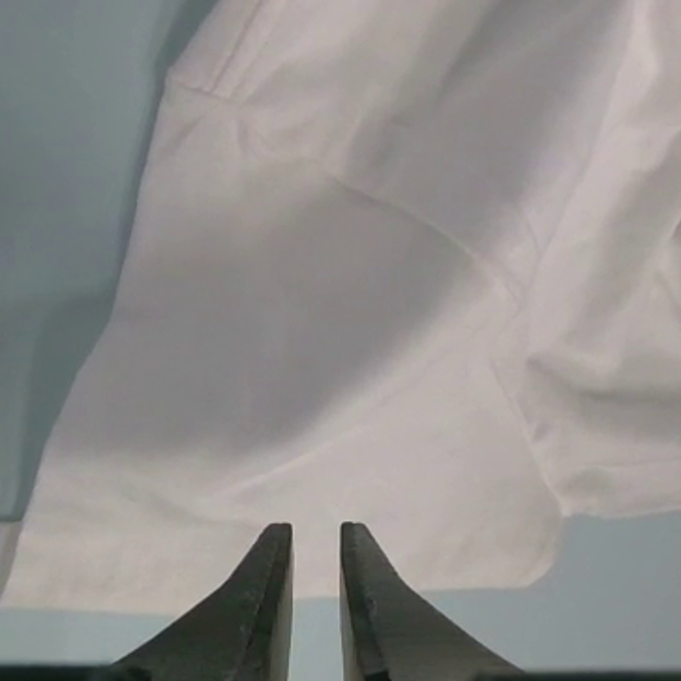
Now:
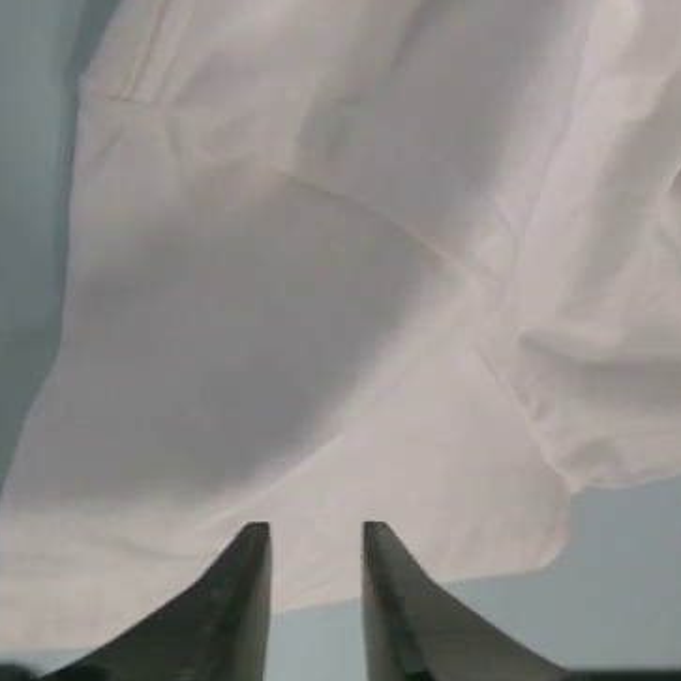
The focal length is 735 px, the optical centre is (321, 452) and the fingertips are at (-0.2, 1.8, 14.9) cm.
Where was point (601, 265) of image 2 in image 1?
[604, 299]
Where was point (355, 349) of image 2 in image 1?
[384, 342]
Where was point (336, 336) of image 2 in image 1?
[366, 329]
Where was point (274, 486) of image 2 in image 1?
[293, 467]
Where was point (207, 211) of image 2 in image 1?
[262, 203]
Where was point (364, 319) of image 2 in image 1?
[395, 314]
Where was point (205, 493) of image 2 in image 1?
[228, 465]
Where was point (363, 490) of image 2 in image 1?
[372, 485]
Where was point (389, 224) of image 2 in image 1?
[425, 228]
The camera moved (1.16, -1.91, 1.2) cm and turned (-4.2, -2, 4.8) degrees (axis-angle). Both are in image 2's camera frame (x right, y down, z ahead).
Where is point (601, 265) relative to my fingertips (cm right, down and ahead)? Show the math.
Match in image 1: (604, 299)
Lens distortion: small
With the camera's turn undone = (604, 299) rotated by (4.2, 2, -4.8) degrees = (623, 214)
Parallax in y = 214 - 265 = -51 px
Pixels from centre = 214 - 452 = -238 px
Depth = (focal length * move down - pixels from centre * move ahead) / parallax = (735 * (-1.91) - (-238) * 1.2) / (-51) = (-1403.85 - (-285.6)) / (-51) = -1118.25 / (-51) = 21.9 cm
Right of the camera = (x - centre x) * depth / focal length = (601 - 321) * 21.9 / 735 = 8.3 cm
Down from the camera = (y - centre y) * depth / focal length = (265 - 452) * 21.9 / 735 = -5.6 cm
Offset = (right, down, depth) - fingertips = (8.3, -5.6, 21.9) - (-0.2, 1.8, 14.9) = (8.5, -7.4, 7.0) cm
Between the fingers? no
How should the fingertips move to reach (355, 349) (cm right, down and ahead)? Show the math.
Match in image 1: (384, 342)
Lens distortion: small
With the camera's turn undone = (384, 342) rotated by (4.2, 2, -4.8) degrees = (399, 280)
Parallax in y = 280 - 349 = -69 px
Pixels from centre = 280 - 452 = -172 px
Depth = (focal length * move down - pixels from centre * move ahead) / parallax = (735 * (-1.91) - (-172) * 1.2) / (-69) = (-1403.85 - (-206.4)) / (-69) = -1197.45 / (-69) = 17.4 cm
Right of the camera = (x - centre x) * depth / focal length = (355 - 321) * 17.4 / 735 = 0.8 cm
Down from the camera = (y - centre y) * depth / focal length = (349 - 452) * 17.4 / 735 = -2.4 cm
Offset = (right, down, depth) - fingertips = (0.8, -2.4, 17.4) - (-0.2, 1.8, 14.9) = (1.0, -4.2, 2.5) cm
Between the fingers? no
